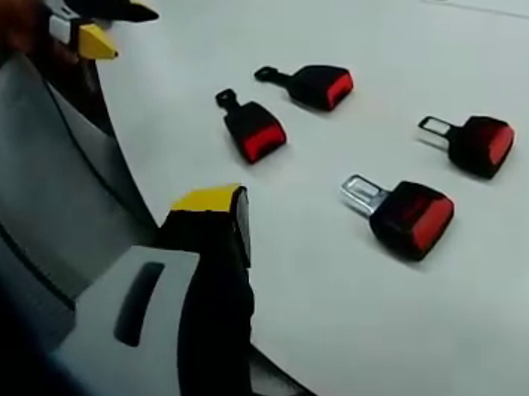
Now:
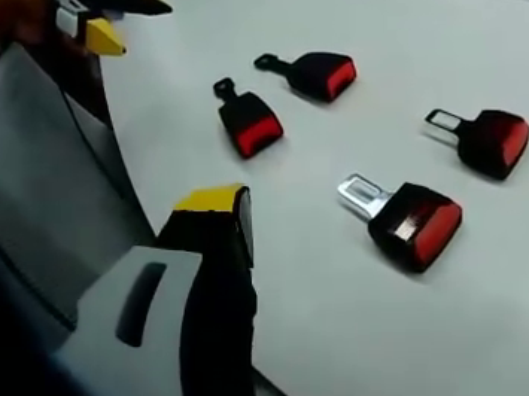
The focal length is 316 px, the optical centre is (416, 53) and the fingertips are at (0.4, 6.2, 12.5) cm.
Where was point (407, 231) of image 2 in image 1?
[404, 224]
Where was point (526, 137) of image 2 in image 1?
[511, 140]
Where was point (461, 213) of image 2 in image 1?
[453, 207]
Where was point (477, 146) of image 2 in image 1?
[466, 149]
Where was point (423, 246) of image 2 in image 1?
[420, 236]
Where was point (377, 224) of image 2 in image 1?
[377, 218]
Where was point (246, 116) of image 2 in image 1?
[251, 124]
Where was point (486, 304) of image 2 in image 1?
[479, 290]
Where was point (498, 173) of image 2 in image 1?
[486, 172]
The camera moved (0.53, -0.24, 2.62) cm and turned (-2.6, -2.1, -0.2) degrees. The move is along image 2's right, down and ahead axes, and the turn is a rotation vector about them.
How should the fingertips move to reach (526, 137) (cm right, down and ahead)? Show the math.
Match in image 1: (511, 140)
Lens distortion: small
Without the rotation = (511, 140) rotated by (2.6, 2.1, 0.2) degrees = (522, 126)
Shift in y = 126 - 137 = -11 px
Pixels from centre = 126 - 53 = 73 px
Depth = (focal length * move down - pixels from centre * move ahead) / shift = (316 * (-0.24) - 73 * 2.62) / (-11) = (-75.84 - 191.26) / (-11) = -267.1 / (-11) = 24.3 cm
Right of the camera: about 9.1 cm
Down from the camera: about 6.9 cm
Offset = (right, down, depth) - fingertips = (9.1, 6.9, 24.3) - (0.4, 6.2, 12.5) = (8.7, 0.7, 11.8) cm
Between the fingers? no
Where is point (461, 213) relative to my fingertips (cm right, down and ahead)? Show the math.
Match in image 1: (453, 207)
Lens distortion: noticeable, but triangulation still works here
Without the rotation = (453, 207) rotated by (2.6, 2.1, 0.2) degrees = (463, 190)
Shift in y = 190 - 213 = -23 px
Pixels from centre = 190 - 53 = 137 px
Depth = (focal length * move down - pixels from centre * move ahead) / shift = (316 * (-0.24) - 137 * 2.62) / (-23) = (-75.84 - 358.94) / (-23) = -434.78 / (-23) = 18.9 cm
Right of the camera: about 3.0 cm
Down from the camera: about 10.6 cm
Offset = (right, down, depth) - fingertips = (3.0, 10.6, 18.9) - (0.4, 6.2, 12.5) = (2.6, 4.4, 6.4) cm
Between the fingers? no
